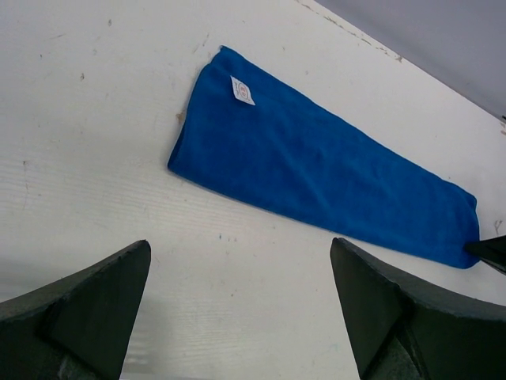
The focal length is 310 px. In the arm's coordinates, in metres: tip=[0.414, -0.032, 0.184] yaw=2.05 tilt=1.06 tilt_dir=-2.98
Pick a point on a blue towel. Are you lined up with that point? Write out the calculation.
Blue towel: at (257, 142)
Where the gripper would land if lowered vertically: (160, 238)
Offset right in the picture ~ 0.105 m
Offset up in the picture ~ 0.110 m
Picture right, in the arm's axes = (cos(yaw), sin(yaw)) = (cos(2.05), sin(2.05)) = (-0.461, 0.887)
Picture up, in the arm's axes = (-sin(yaw), cos(yaw)) = (-0.887, -0.461)
Move = offset right * picture right + offset up * picture up = 0.105 * (-0.461, 0.887) + 0.110 * (-0.887, -0.461) = (-0.146, 0.042) m
Goal = tip + move = (0.414, -0.032) + (-0.146, 0.042) = (0.268, 0.010) m
Distance to move = sqrt((-0.146)**2 + 0.042**2) = 0.152 m
Lined up (within 0.02 m)? 0.152 >= 0.02, so no
